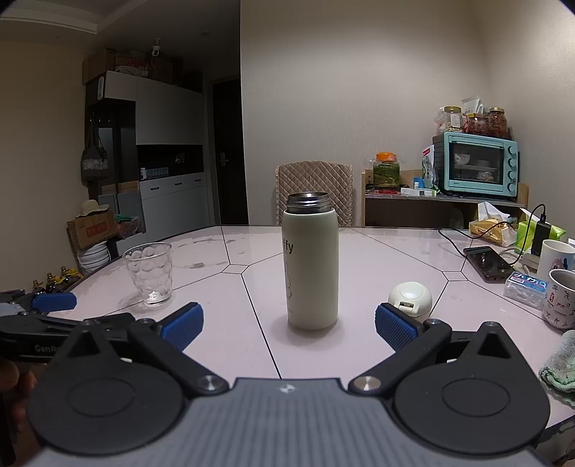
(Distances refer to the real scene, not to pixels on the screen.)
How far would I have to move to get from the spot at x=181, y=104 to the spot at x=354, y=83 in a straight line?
2.19 m
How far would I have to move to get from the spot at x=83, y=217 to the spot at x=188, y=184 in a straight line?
1.40 m
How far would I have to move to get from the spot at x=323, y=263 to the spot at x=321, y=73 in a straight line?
1.50 m
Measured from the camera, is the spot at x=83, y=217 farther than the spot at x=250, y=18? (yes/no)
Yes
